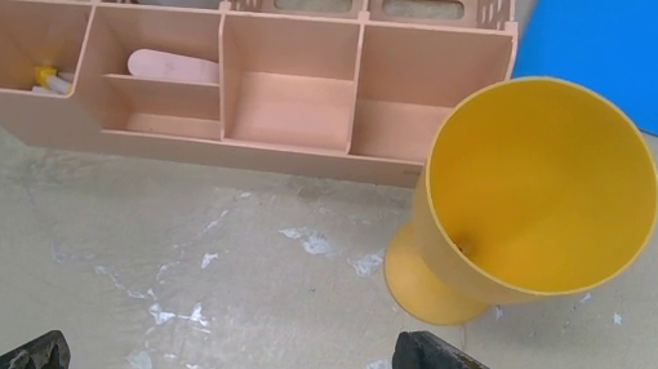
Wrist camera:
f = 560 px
Input: If a vertical line through the gripper splits the frame and I delete the piece lacking the yellow cup, is it the left or right piece that gets deleted? Format: JSON
Output: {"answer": "left"}
Input: If you ran np.fliplr on the photo, which side would the yellow cup appear on, right or left? Format: JSON
Output: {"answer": "left"}
